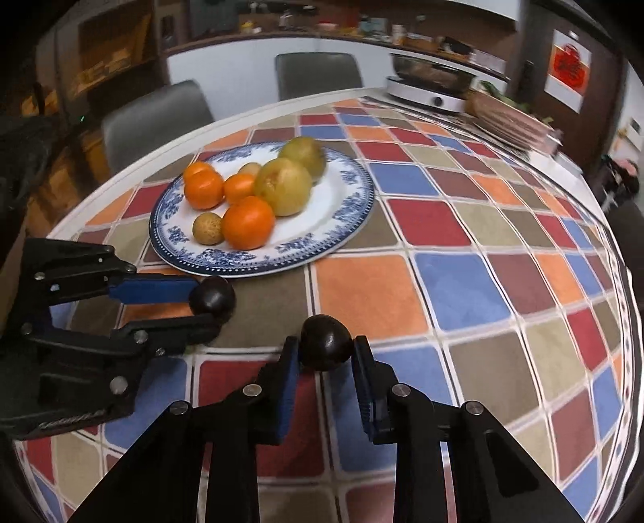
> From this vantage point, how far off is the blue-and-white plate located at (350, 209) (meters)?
I'd estimate 0.199 m.
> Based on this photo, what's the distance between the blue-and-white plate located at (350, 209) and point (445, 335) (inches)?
~4.8 in
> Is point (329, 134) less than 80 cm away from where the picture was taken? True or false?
true
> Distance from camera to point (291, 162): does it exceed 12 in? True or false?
false
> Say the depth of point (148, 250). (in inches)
Around 7.3 in.
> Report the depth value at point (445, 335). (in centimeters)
14.4 cm from the camera.
